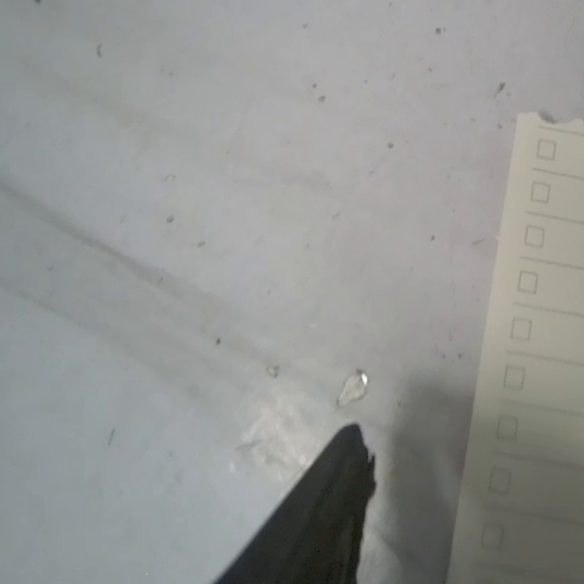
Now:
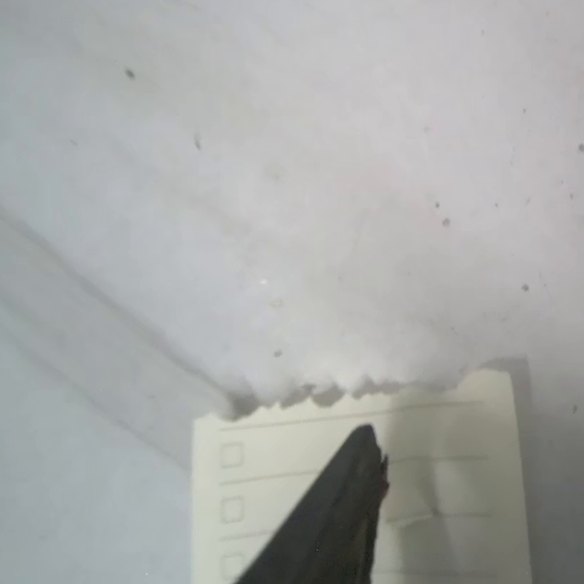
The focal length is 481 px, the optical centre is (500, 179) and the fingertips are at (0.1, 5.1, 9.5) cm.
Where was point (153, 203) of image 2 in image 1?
[55, 105]
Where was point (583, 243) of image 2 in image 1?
[440, 105]
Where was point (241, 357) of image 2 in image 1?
[136, 226]
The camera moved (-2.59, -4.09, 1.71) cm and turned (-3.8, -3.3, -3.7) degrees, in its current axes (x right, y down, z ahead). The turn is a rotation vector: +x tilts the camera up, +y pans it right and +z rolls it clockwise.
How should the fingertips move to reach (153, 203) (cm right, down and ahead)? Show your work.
In image 1: (55, 105)
Lens distortion: small
With the camera's turn undone = (55, 105) rotated by (3.8, 3.3, 3.7) degrees = (105, 50)
Shift in y = 50 - 203 = -153 px
Pixels from centre = 50 - 179 = -129 px
Depth = (focal length * move down - pixels from centre * move ahead) / shift = (481 * (-4.09) - (-129) * 1.71) / (-153) = (-1967.29 - (-220.59)) / (-153) = -1746.7 / (-153) = 11.4 cm
Right of the camera = (x - centre x) * depth / focal length = (153 - 500) * 11.4 / 481 = -8.2 cm
Down from the camera = (y - centre y) * depth / focal length = (203 - 179) * 11.4 / 481 = 0.6 cm
From the fingertips = (right, down, depth) - fingertips = (-8.2, 0.6, 11.4) - (0.1, 5.1, 9.5) = (-8.3, -4.5, 1.9) cm
Would the fingertips close on that exact spot? no
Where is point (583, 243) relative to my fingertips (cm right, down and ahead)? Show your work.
In image 1: (440, 105)
Lens distortion: small
With the camera's turn undone = (440, 105) rotated by (3.8, 3.3, 3.7) degrees = (473, 70)
Shift in y = 70 - 243 = -173 px
Pixels from centre = 70 - 179 = -109 px
Depth = (focal length * move down - pixels from centre * move ahead) / shift = (481 * (-4.09) - (-109) * 1.71) / (-173) = (-1967.29 - (-186.39)) / (-173) = -1780.9 / (-173) = 10.3 cm
Right of the camera = (x - centre x) * depth / focal length = (583 - 500) * 10.3 / 481 = 1.8 cm
Down from the camera = (y - centre y) * depth / focal length = (243 - 179) * 10.3 / 481 = 1.4 cm
From the fingertips = (right, down, depth) - fingertips = (1.8, 1.4, 10.3) - (0.1, 5.1, 9.5) = (1.7, -3.7, 0.8) cm
Would the fingertips close on that exact spot? no
